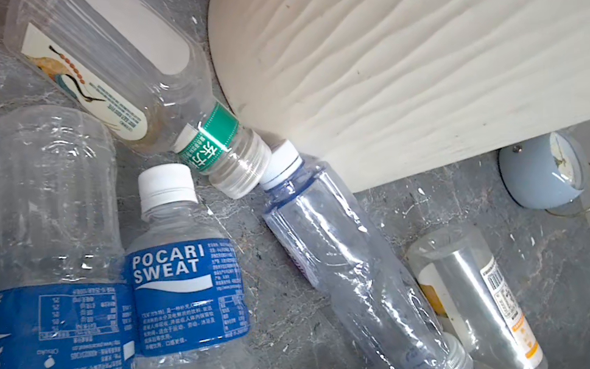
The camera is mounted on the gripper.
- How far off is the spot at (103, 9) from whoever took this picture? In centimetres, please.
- The camera is 19.7 cm from the spot at (103, 9).
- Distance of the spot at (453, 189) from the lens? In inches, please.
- Depth: 19.4 in.
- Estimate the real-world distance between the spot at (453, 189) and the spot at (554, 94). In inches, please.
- approx 10.4 in
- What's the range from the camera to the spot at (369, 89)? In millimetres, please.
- Close to 254 mm.
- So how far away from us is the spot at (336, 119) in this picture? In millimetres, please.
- It's about 276 mm away.
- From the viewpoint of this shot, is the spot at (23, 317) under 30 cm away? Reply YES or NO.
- YES
